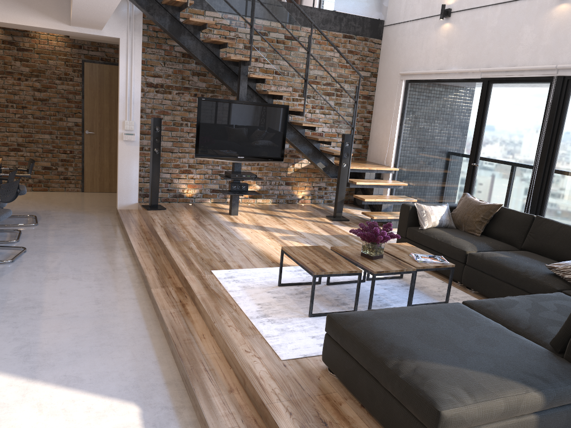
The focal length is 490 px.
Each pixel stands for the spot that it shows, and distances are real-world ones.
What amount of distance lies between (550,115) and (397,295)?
2671 mm

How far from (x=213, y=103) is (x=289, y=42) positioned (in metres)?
1.25

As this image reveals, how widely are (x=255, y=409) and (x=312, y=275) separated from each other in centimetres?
117

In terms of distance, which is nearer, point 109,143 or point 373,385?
point 373,385

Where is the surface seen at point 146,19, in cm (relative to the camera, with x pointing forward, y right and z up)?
(642, -180, 263)

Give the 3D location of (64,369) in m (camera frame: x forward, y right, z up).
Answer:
(3.04, -1.36, -0.91)

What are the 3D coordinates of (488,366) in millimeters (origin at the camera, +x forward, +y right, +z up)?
(2350, 966, -691)

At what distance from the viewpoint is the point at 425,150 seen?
7012 mm

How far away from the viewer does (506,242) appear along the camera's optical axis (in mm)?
4991

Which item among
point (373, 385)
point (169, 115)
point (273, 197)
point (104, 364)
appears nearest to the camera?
point (373, 385)

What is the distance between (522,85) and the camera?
553 centimetres

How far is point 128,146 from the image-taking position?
6.71 m

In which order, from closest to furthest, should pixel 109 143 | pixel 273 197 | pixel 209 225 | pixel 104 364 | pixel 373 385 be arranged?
pixel 373 385, pixel 104 364, pixel 209 225, pixel 273 197, pixel 109 143

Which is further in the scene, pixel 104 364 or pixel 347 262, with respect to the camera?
pixel 347 262

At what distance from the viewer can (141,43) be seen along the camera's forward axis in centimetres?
647

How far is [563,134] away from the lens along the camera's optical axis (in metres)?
5.08

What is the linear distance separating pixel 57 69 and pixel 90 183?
1833 millimetres

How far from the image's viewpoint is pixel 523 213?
490 centimetres

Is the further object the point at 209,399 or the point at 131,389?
the point at 131,389

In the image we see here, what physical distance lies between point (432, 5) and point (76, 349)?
6.15 meters

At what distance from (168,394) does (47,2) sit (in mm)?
5232

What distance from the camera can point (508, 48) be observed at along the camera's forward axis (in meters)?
5.59

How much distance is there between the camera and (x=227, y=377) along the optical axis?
2.94 meters
